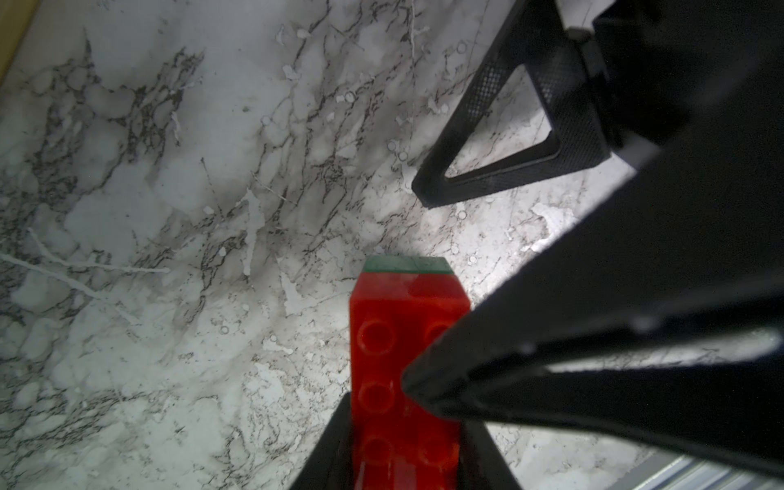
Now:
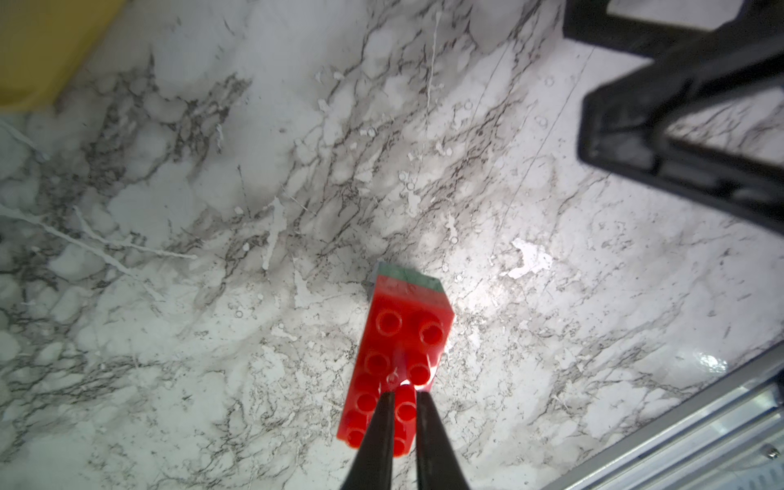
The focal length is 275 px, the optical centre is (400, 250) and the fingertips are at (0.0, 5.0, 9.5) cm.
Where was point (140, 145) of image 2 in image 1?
[89, 148]
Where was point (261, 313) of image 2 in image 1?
[249, 326]
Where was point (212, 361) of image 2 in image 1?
[201, 386]
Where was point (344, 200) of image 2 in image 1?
[328, 183]
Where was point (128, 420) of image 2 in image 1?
[120, 461]
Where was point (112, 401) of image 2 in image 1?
[99, 441]
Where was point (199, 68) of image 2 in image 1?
[141, 48]
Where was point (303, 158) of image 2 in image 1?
[273, 139]
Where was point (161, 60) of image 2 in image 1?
[99, 45]
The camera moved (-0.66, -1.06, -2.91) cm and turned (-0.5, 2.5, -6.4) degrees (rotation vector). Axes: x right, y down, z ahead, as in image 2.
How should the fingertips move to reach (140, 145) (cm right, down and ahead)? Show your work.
In image 1: (89, 148)
Lens distortion: small
Without the rotation = (89, 148) rotated by (0.5, -2.5, 6.4) degrees = (73, 103)
Disparity in x = 73 − 140 = -67 px
Pixels from centre = 73 − 400 = -327 px
Depth = (focal length × move right − pixels from centre × move ahead) / disparity = (275 × (-0.66) − (-327) × (-2.91)) / (-67) = (-181.5 − 951.57) / (-67) = -1133.07 / (-67) = 16.9 cm
Right of the camera ≈ -16.1 cm
Down from the camera ≈ -6.1 cm
Offset = (right, down, depth) − fingertips = (-16.1, -6.1, 16.9) − (0.0, 5.0, 9.5) = (-16.1, -11.1, 7.4) cm
Would the fingertips close on that exact spot? no
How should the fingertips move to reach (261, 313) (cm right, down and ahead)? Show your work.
In image 1: (249, 326)
Lens distortion: small
Without the rotation = (249, 326) rotated by (0.5, -2.5, 6.4) degrees = (226, 307)
Disparity in x = 226 − 261 = -35 px
Pixels from centre = 226 − 400 = -174 px
Depth = (focal length × move right − pixels from centre × move ahead) / disparity = (275 × (-0.66) − (-174) × (-2.91)) / (-35) = (-181.5 − 506.34) / (-35) = -687.84 / (-35) = 19.7 cm
Right of the camera ≈ -10.0 cm
Down from the camera ≈ 4.3 cm
Offset = (right, down, depth) − fingertips = (-10.0, 4.3, 19.7) − (0.0, 5.0, 9.5) = (-10.0, -0.7, 10.2) cm
Would the fingertips close on that exact spot? no
